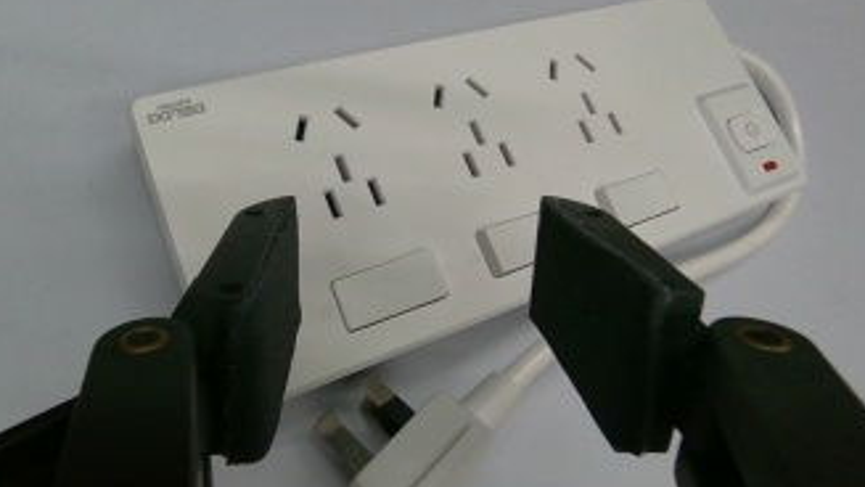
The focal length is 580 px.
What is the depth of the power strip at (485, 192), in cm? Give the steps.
Actual size ≈ 8.4 cm
Edges: (437, 41), (521, 303)
Size in pixels = √((521 - 437)² + (303 - 41)²) = 275 px
Depth = focal length × actual size / size in pixels = 580 × 8.4 / 275 = 17.7 cm
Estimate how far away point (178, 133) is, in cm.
14.8
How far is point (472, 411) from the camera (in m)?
0.148
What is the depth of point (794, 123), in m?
0.233
